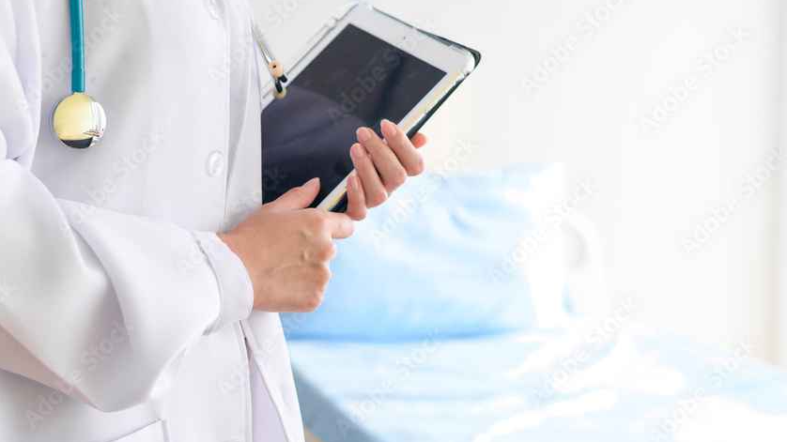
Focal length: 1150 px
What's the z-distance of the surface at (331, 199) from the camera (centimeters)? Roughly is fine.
80cm
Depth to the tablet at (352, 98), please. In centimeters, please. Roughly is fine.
86cm
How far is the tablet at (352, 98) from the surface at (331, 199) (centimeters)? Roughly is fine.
10cm
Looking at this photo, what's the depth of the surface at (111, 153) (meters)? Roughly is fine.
0.70m
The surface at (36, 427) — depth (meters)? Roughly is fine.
0.67m
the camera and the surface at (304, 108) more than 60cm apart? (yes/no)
Yes
